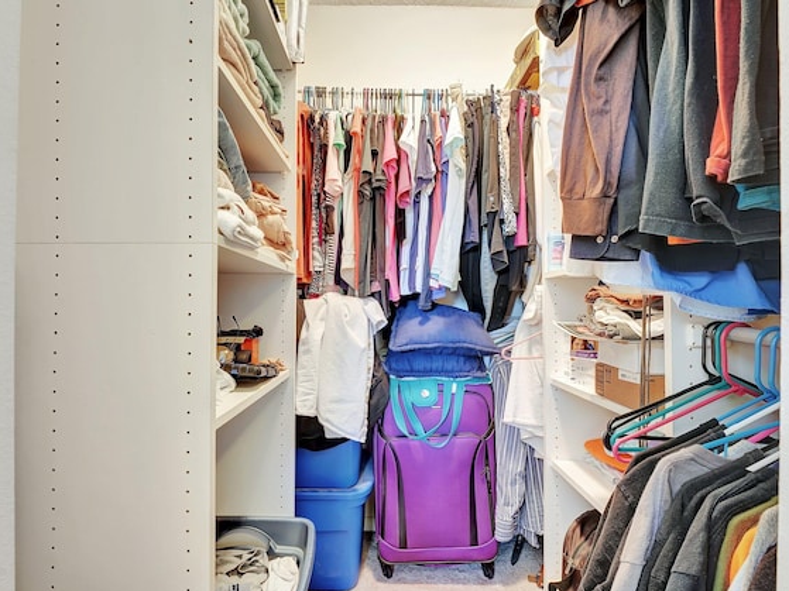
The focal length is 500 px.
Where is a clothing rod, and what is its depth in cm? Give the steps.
Position in the image: (394, 90)
Edges: (297, 89), (498, 90)
Size in pixels = √((498 − 297)² + (90 − 89)²) = 201 px
Actual size ≈ 84.9 cm
Depth = focal length × actual size ÷ size in pixels = 500 × 84.9 ÷ 201 = 211.2 cm
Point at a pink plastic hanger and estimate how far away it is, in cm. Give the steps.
Position in the image: (697, 404)
Edges: (618, 459), (747, 326)
Size in pixels = √((747 − 618)² + (459 − 326)²) = 185 px
Actual size ≈ 39.0 cm
Depth = focal length × actual size ÷ size in pixels = 500 × 39.0 ÷ 185 = 105.4 cm
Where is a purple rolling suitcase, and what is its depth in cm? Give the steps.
Position in the image: (436, 474)
Edges: (434, 562), (439, 378)
Size in pixels = √((439 − 434)² + (562 − 378)²) = 184 px
Actual size ≈ 65.9 cm
Depth = focal length × actual size ÷ size in pixels = 500 × 65.9 ÷ 184 = 179.1 cm
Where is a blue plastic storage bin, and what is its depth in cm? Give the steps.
Position in the image: (336, 531)
Edges: (330, 590), (366, 463)
Size in pixels = √((366 − 330)² + (590 − 463)²) = 132 px
Actual size ≈ 45.7 cm
Depth = focal length × actual size ÷ size in pixels = 500 × 45.7 ÷ 132 = 173.1 cm
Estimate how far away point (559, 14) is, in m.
1.152
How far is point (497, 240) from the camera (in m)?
1.812
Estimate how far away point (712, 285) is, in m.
1.030
